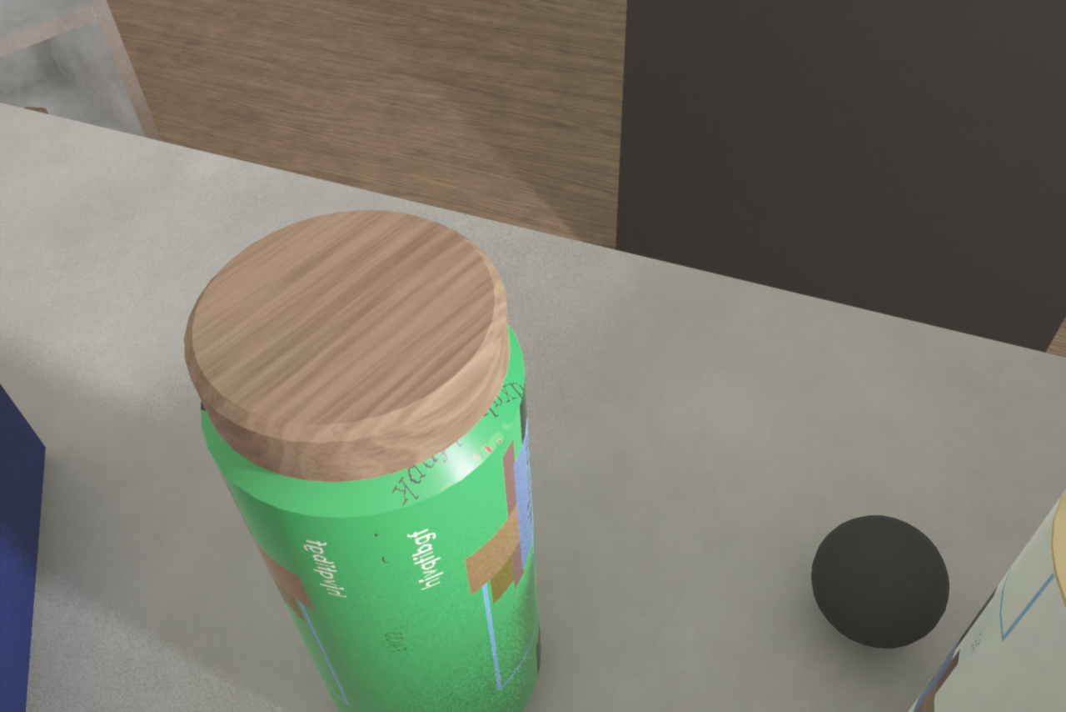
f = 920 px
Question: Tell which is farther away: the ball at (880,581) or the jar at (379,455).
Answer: the ball

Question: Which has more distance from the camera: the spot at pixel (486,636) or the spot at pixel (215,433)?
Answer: the spot at pixel (486,636)

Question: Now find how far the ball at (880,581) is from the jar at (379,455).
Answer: 0.16 m

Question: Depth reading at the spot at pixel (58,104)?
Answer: 1.27 m

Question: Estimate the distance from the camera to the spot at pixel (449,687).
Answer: 0.21 m

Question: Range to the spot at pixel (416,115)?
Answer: 1.95 m

